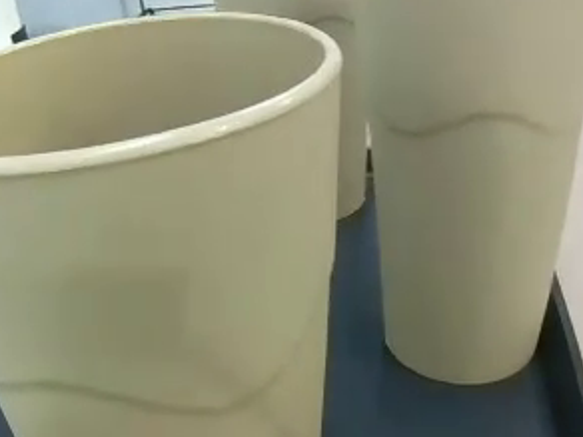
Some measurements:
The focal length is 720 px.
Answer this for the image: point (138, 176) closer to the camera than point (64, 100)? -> Yes.
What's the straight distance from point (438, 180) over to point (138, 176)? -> 153 mm.
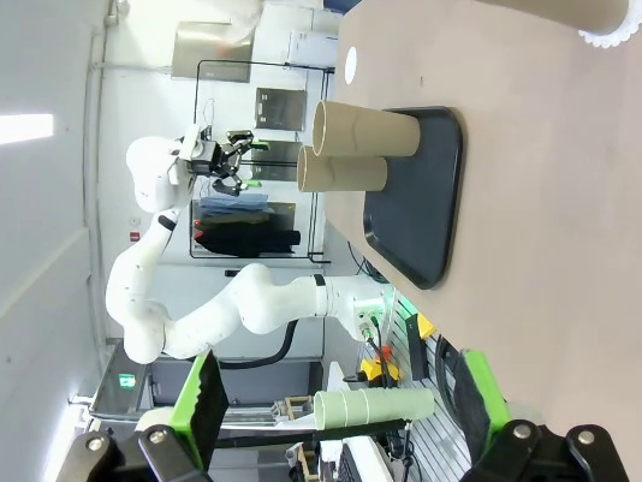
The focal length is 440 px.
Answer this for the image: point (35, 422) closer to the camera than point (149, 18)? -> Yes.
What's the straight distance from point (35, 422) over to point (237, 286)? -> 2809 mm.
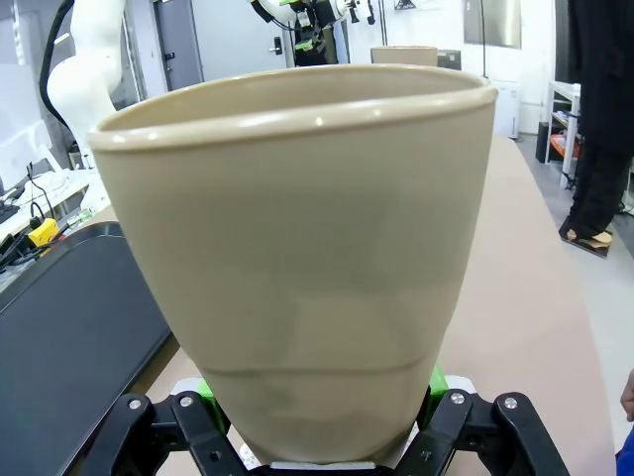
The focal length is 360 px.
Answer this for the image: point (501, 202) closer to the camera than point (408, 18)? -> Yes.
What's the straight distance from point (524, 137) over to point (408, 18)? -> 1686 mm.
